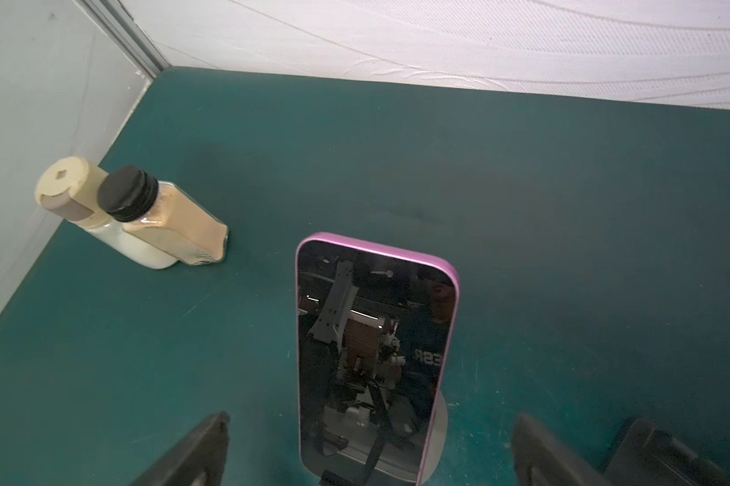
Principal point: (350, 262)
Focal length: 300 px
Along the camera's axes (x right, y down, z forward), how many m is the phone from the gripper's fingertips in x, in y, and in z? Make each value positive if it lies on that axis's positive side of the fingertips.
[0.004, -0.035, 0.032]
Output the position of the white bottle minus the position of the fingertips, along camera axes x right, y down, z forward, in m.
[-0.240, -0.102, 0.144]
